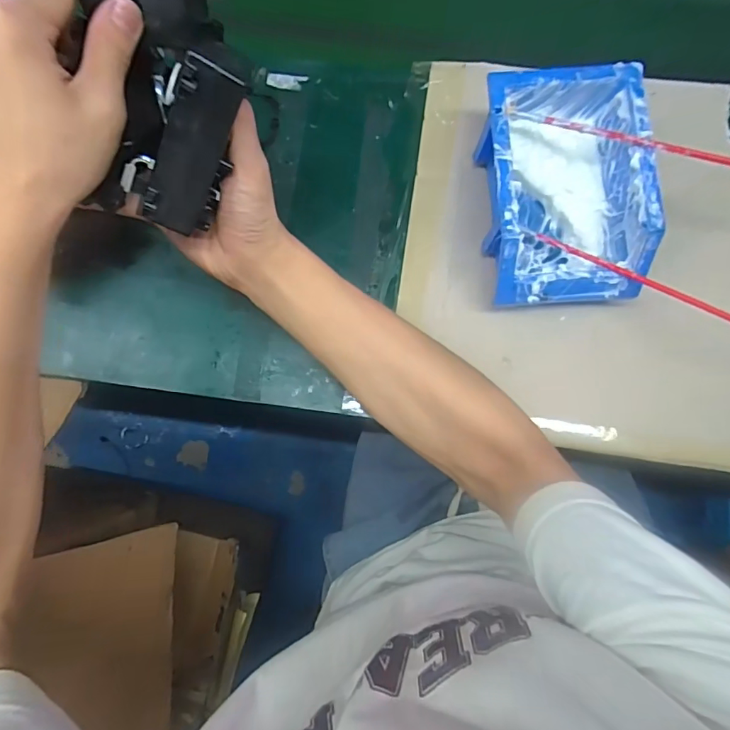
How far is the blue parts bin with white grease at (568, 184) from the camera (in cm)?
40.5
